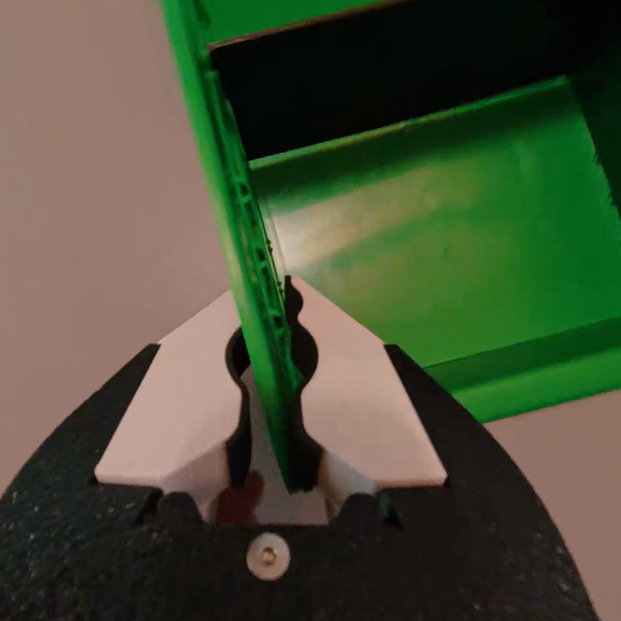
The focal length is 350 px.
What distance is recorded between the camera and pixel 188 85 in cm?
9.8

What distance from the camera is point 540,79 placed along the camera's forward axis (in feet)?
0.674

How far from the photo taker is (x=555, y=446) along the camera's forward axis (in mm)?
196

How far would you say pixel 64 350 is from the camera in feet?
0.584

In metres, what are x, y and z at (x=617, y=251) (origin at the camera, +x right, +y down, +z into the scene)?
(0.158, -0.031, 0.206)

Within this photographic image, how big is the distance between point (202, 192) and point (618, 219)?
0.224 metres

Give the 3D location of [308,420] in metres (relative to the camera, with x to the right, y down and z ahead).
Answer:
(-0.001, 0.024, 0.075)

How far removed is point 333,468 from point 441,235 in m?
0.161

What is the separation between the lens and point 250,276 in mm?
103

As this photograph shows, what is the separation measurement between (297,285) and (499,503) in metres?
0.083

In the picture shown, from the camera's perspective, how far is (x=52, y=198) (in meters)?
0.186

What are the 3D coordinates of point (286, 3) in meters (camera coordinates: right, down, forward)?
(-0.016, -0.177, 0.204)

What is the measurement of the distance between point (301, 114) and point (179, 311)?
0.382 feet

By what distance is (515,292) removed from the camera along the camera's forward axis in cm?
20.0

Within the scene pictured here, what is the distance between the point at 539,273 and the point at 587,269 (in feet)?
0.081

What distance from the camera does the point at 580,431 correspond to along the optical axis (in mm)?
198

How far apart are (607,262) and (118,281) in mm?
263

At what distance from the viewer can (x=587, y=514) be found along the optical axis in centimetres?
19.4
